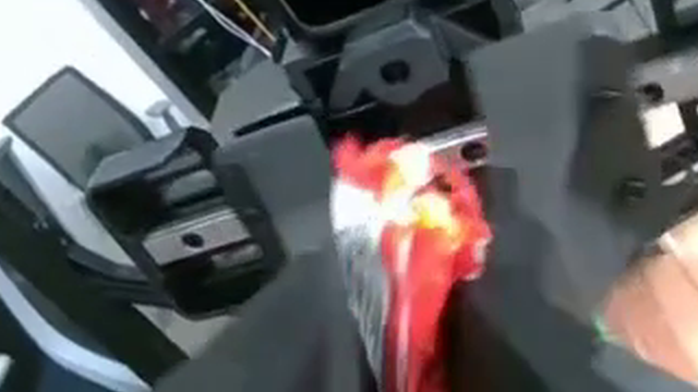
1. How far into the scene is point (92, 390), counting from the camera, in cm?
172.7 cm.
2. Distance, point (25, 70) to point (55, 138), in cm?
34.1 cm.
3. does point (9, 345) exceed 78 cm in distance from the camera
Yes.
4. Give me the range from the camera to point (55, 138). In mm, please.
3272 mm.
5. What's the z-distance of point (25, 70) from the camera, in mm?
3132 mm.
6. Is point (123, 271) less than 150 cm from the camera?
Yes.
